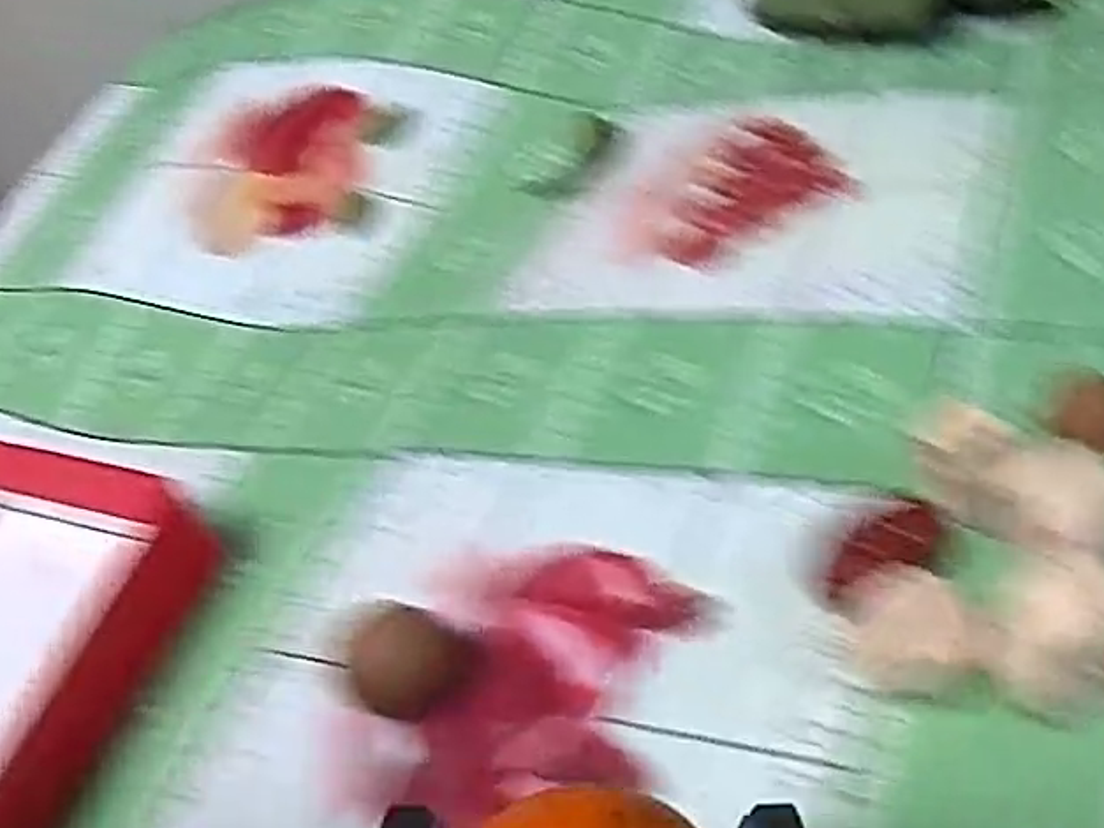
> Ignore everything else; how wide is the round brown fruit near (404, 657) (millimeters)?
Around 25 mm across.
